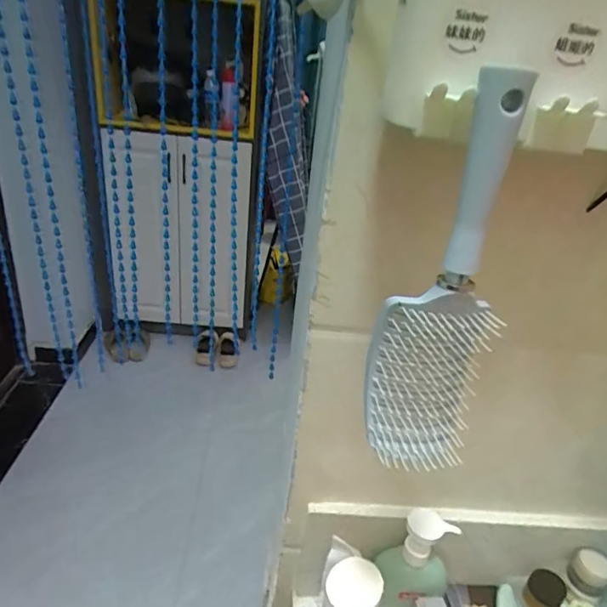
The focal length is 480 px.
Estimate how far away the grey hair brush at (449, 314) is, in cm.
29.5
